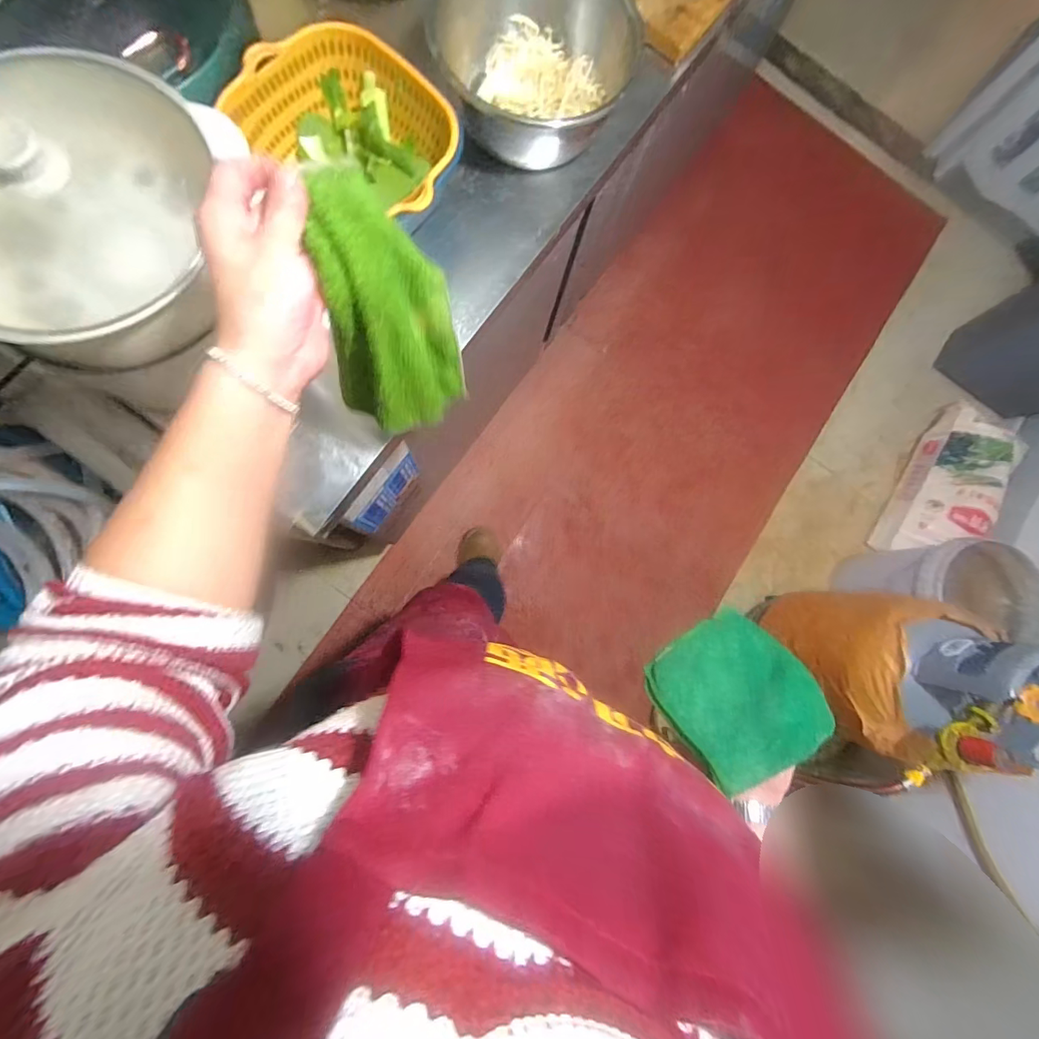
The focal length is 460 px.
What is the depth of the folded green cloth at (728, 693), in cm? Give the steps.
Opposite edges: (680, 634), (794, 770)
True size: about 17.1 cm
Apparent size = sqrt((794 - 680)^2 + (770 - 634)^2) = 177 px
Distance = focal length * true size / apparent size = 460 * 17.1 / 177 = 44.4 cm
